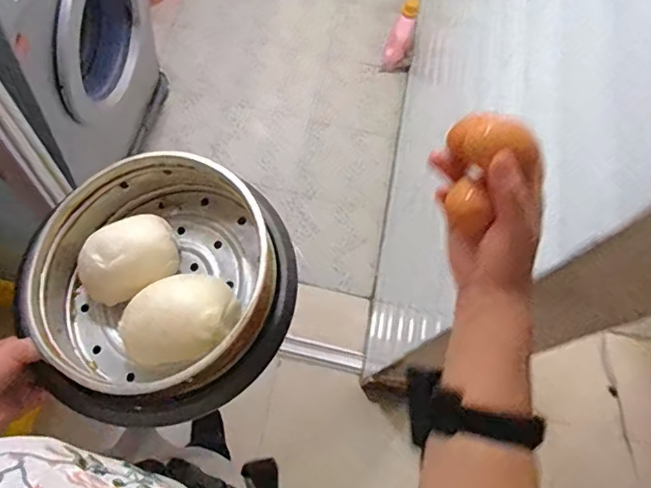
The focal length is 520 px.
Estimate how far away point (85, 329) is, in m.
0.450
